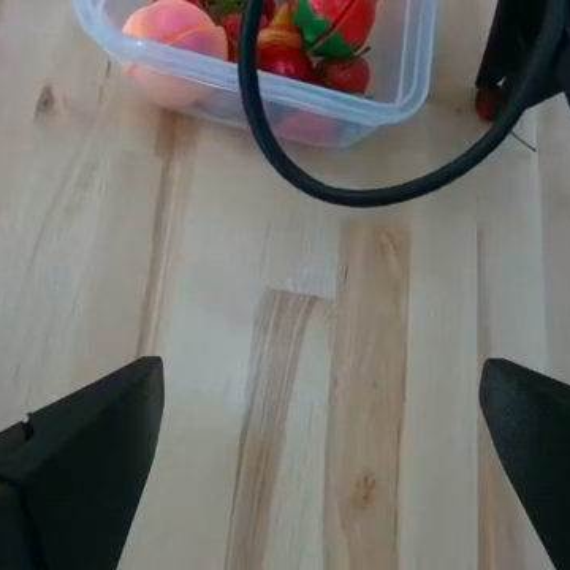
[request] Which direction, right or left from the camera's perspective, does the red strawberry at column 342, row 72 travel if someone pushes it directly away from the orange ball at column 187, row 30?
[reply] right
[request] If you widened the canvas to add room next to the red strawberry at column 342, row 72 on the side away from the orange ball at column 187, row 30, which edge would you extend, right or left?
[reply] right
